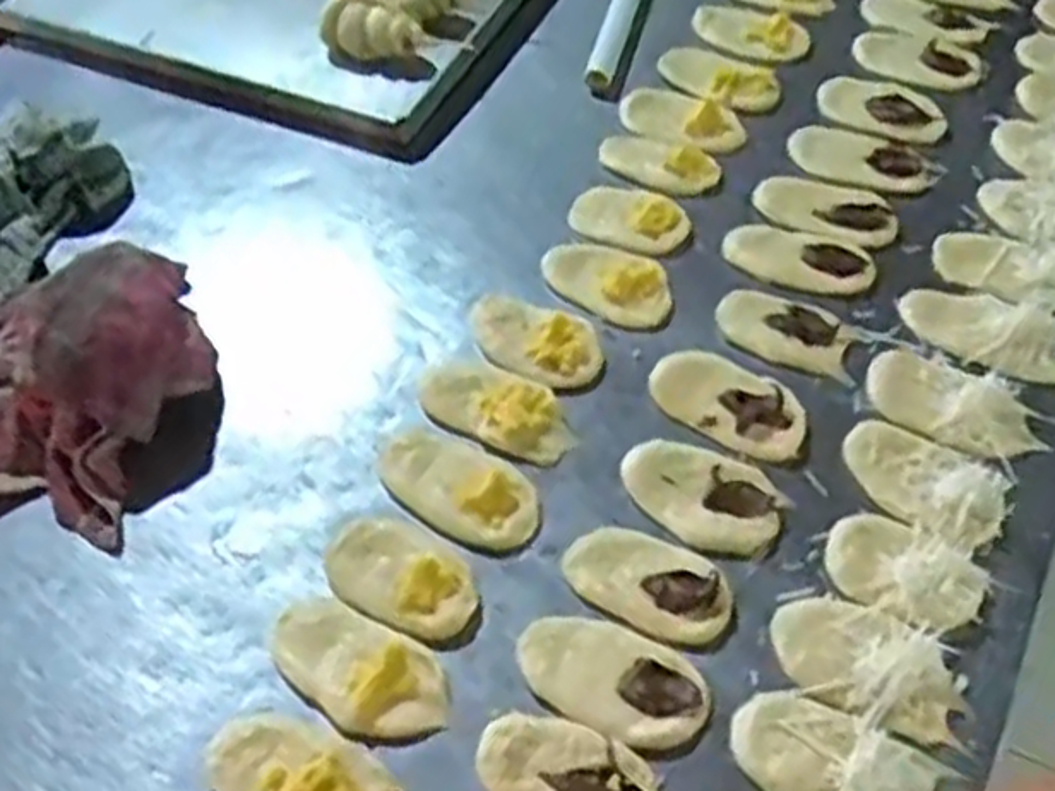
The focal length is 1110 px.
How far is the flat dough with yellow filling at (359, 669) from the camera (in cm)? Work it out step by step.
Edges: (271, 631), (447, 722)
Physical size: about 10.4 cm
Apparent size = sqrt((447 - 271)^2 + (722 - 631)^2) = 198 px
Depth = focal length * physical size / apparent size = 1110 * 10.4 / 198 = 58.3 cm
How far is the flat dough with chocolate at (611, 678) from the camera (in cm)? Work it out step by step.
Edges: (518, 637), (705, 725)
Physical size: about 10.8 cm
Apparent size = sqrt((705 - 518)^2 + (725 - 637)^2) = 207 px
Depth = focal length * physical size / apparent size = 1110 * 10.8 / 207 = 57.9 cm
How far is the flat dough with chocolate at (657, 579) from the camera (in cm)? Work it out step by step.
Edges: (570, 544), (729, 624)
Physical size: about 9.7 cm
Apparent size = sqrt((729 - 570)^2 + (624 - 544)^2) = 178 px
Depth = focal length * physical size / apparent size = 1110 * 9.7 / 178 = 60.5 cm
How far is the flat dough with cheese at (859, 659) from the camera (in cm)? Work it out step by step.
Edges: (770, 623), (970, 711)
Physical size: about 11.3 cm
Apparent size = sqrt((970 - 770)^2 + (711 - 623)^2) = 219 px
Depth = focal length * physical size / apparent size = 1110 * 11.3 / 219 = 57.3 cm
